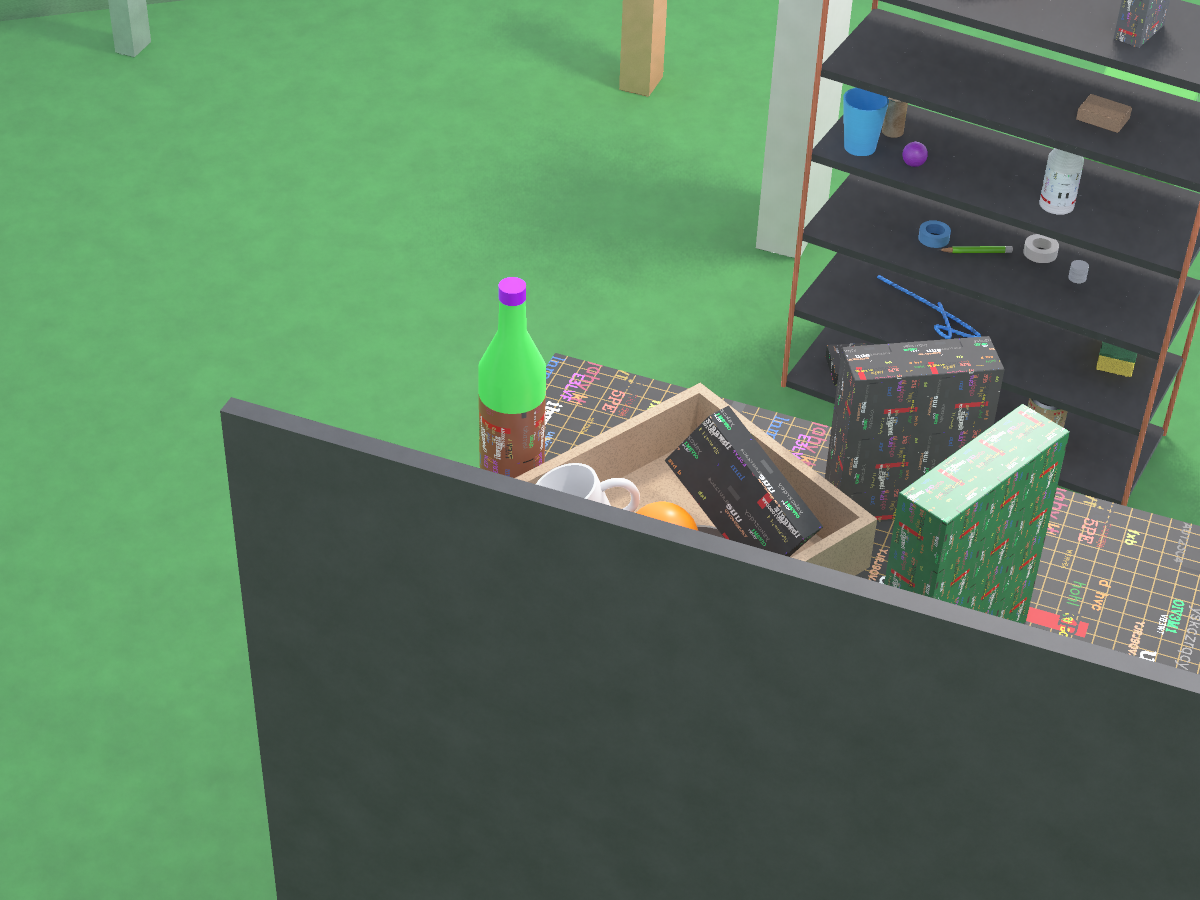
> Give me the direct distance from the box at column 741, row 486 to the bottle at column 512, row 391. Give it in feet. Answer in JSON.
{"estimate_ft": 0.9}
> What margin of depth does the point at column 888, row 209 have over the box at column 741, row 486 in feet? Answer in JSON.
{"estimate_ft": 4.1}
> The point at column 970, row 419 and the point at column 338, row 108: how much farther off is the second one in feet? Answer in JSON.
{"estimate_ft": 6.5}
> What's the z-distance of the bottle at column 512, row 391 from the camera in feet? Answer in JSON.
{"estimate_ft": 7.8}
